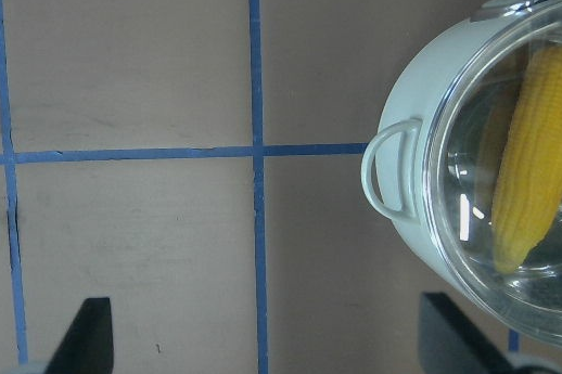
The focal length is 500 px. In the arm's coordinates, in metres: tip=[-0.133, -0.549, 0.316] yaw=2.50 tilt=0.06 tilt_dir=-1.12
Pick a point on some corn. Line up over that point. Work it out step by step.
Corn: pixel (531, 183)
Going straight down, the gripper lands at: (253, 161)
Offset right in the picture ≈ 0.207 m
Offset up in the picture ≈ -0.005 m
Picture right, in the arm's axes = (cos(yaw), sin(yaw)) = (cos(2.50), sin(2.50)) = (-0.801, 0.598)
Picture up, in the arm's axes = (-sin(yaw), cos(yaw)) = (-0.598, -0.801)
Move = offset right × picture right + offset up × picture up = 0.207 × (-0.801, 0.598) + (-0.005) × (-0.598, -0.801) = (-0.163, 0.128) m
Target = tip + move = (-0.133, -0.549) + (-0.163, 0.128) = (-0.296, -0.421) m
Distance to move = √((-0.163)² + 0.128²) = 0.207 m
Lined up already (within 0.02 m)? 0.207 ≥ 0.02, so no
